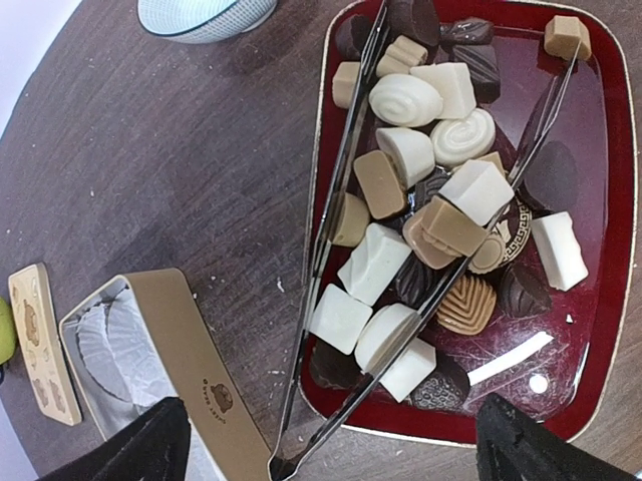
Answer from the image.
### To move the white bowl at (179, 20) toward the middle of the image, do I slide it right or left?
right

### Which side of centre would the white bowl at (179, 20) appear on in a copy of this photo wrongly mirrored left-to-right twice, right or left?
left

